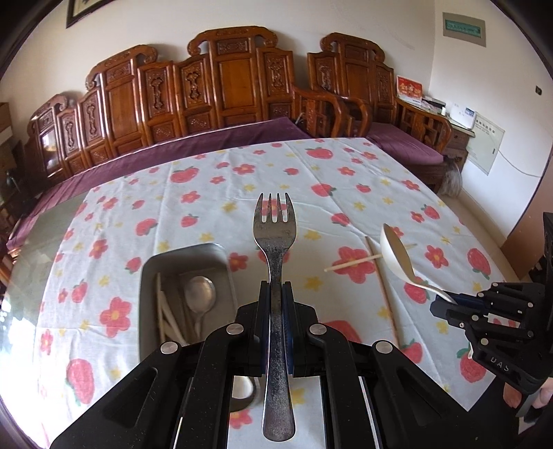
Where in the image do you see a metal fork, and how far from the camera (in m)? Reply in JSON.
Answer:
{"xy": [275, 238], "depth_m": 0.149}

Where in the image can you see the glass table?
(41, 228)

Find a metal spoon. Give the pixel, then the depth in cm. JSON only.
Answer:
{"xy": [199, 294], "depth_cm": 25.7}

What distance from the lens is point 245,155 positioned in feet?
1.852

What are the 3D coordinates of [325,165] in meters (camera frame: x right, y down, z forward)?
(0.129, -0.179, 0.522)

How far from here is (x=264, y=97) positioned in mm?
1050

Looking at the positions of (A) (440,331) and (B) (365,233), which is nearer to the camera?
(A) (440,331)

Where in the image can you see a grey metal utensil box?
(221, 263)

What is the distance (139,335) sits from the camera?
7.04 inches

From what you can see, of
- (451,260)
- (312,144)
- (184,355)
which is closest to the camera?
(184,355)

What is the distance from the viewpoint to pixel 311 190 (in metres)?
0.444

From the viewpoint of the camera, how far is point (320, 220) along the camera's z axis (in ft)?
1.247

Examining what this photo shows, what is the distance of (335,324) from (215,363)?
223 mm

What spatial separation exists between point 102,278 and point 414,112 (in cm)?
172.8

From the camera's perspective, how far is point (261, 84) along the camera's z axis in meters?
1.002

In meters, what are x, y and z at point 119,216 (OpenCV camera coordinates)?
(-0.369, -0.045, 0.402)

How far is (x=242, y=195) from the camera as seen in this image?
1.421 ft

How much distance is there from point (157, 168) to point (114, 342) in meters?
0.501

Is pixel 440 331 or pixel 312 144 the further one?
pixel 312 144

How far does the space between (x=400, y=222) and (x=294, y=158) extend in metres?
0.320

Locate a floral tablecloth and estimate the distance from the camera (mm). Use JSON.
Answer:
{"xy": [346, 166], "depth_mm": 527}

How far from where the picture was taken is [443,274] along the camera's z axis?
0.287 m
